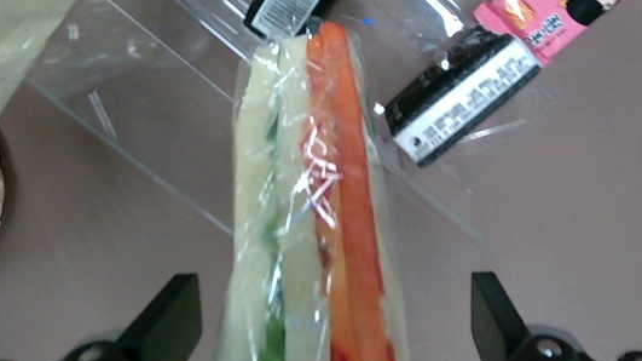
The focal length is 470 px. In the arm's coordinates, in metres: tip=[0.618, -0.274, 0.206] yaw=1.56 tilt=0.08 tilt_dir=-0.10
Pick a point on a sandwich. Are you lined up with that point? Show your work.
Sandwich: pixel (310, 239)
Going straight down, the gripper lands at: (339, 277)
Offset right in the image ≈ -0.009 m
Offset up in the image ≈ 0.017 m
Image right, in the arm's axes = (cos(yaw), sin(yaw)) = (cos(1.56), sin(1.56)) = (0.011, 1.000)
Image up, in the arm's axes = (-sin(yaw), cos(yaw)) = (-1.000, 0.011)
Move = offset right × image right + offset up × image up = -0.009 × (0.011, 1.000) + 0.017 × (-1.000, 0.011) = (-0.017, -0.009) m
Target = tip + move = (0.618, -0.274) + (-0.017, -0.009) = (0.601, -0.283) m
Distance to move = √((-0.017)² + (-0.009)²) = 0.019 m
Lined up (within 0.02 m)? 0.019 < 0.02, so yes
